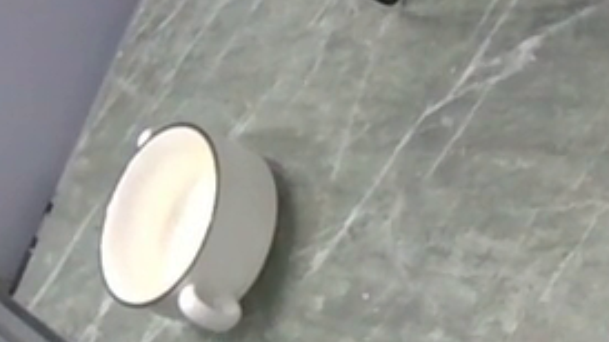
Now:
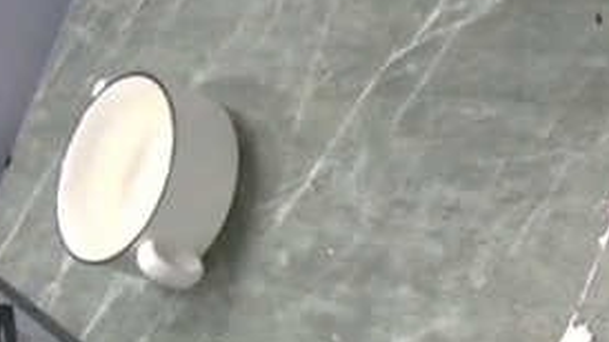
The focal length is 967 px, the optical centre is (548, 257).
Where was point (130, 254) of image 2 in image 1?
[171, 297]
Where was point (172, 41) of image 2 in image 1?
[213, 93]
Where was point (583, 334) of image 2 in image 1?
out of view
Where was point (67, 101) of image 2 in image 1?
[109, 150]
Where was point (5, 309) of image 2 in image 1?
out of view
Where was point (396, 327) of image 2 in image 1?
out of view
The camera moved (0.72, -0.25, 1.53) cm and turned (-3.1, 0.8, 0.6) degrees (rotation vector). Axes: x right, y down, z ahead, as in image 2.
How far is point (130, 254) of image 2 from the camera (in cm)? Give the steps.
In image 1: (171, 297)
Lens distortion: small
With the camera's turn undone = (171, 297) rotated by (3.1, -0.8, -0.6) degrees = (156, 249)
Parallax in x = 156 - 130 = 26 px
Pixels from centre = 156 - 548 = -392 px
Depth = (focal length × move right - pixels from centre × move ahead) / parallax = (967 × 0.72 - (-392) × 1.53) / 26 = (696.24 - (-599.76)) / 26 = 1296 / 26 = 49.8 cm
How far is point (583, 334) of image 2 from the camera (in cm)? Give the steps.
In image 1: out of view, so can't triangulate
Depth ≈ 38.6 cm
